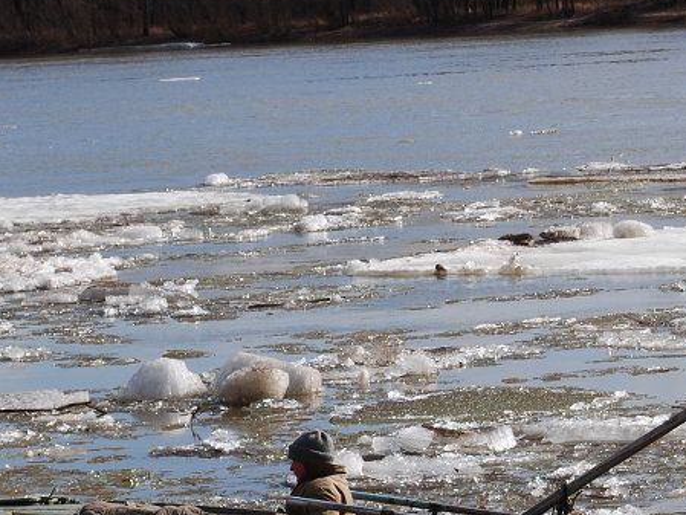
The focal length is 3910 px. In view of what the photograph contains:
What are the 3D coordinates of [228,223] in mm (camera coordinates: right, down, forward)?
(-1421, -418, 48709)

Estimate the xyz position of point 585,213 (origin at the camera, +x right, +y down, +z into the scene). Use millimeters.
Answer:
(2872, -523, 46227)

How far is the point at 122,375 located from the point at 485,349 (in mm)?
2675

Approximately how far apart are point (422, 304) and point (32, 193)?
2785 centimetres

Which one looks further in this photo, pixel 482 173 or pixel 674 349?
pixel 482 173

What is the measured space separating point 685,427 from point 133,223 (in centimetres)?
2709

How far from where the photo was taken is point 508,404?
976 inches

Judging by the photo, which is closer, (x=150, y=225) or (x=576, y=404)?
(x=576, y=404)

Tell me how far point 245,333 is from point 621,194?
18.5m

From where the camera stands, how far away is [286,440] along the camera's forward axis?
23.5 meters

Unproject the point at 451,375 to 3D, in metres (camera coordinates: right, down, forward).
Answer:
(0.75, 0.81, 27.03)

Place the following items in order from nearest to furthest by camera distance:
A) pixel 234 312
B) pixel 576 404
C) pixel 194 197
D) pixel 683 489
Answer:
pixel 683 489 → pixel 576 404 → pixel 234 312 → pixel 194 197

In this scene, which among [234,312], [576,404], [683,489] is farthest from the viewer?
[234,312]

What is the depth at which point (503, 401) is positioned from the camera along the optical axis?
24996mm

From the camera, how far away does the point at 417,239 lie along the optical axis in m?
43.3

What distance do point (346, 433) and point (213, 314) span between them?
1046cm

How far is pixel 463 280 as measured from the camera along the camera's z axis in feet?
120

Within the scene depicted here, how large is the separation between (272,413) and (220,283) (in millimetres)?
12892

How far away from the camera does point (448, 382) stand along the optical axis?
26.5 meters

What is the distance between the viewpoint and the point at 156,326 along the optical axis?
109 ft

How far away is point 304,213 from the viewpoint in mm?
50134

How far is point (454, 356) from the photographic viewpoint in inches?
1117

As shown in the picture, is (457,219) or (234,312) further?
(457,219)
